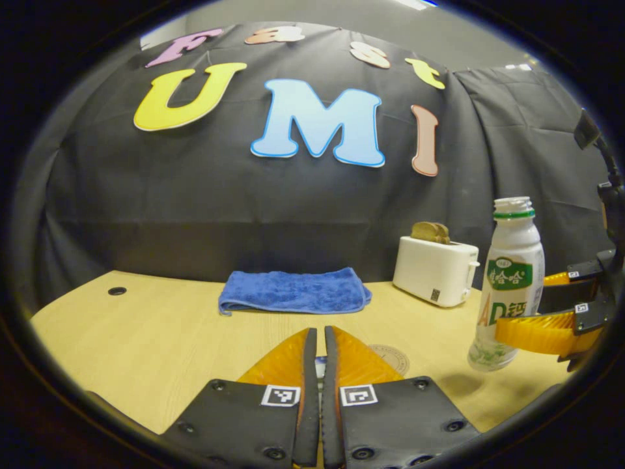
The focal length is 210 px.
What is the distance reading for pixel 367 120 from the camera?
0.55 metres

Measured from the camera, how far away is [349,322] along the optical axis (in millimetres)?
391

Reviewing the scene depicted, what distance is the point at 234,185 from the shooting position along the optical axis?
506 mm

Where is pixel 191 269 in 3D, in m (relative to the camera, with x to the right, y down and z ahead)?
(-0.355, 0.114, 0.521)

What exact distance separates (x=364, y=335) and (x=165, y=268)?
1.888 ft

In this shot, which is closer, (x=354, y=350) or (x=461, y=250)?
(x=354, y=350)

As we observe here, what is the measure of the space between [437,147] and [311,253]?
634 millimetres

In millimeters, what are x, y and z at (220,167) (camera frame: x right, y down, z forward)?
(-249, -205, 492)

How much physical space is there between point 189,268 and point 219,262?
99 millimetres

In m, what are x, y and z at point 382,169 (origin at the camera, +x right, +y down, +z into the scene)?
(0.212, -0.227, 0.574)

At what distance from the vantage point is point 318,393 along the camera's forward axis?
62 millimetres

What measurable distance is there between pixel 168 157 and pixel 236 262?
16.02 inches

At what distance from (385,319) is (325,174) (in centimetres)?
44.5

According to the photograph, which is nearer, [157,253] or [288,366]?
[288,366]

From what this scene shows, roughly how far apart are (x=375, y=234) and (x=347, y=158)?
0.882 feet

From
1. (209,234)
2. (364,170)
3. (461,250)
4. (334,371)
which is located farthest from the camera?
(364,170)

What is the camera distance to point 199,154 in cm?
47.2

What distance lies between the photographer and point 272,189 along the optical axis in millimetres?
529

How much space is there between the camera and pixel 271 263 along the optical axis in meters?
0.57

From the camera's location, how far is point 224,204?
50.7cm

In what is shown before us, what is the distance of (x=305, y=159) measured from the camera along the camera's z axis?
1.754 ft

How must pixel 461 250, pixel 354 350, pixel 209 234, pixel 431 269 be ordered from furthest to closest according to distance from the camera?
pixel 209 234 > pixel 431 269 > pixel 461 250 > pixel 354 350
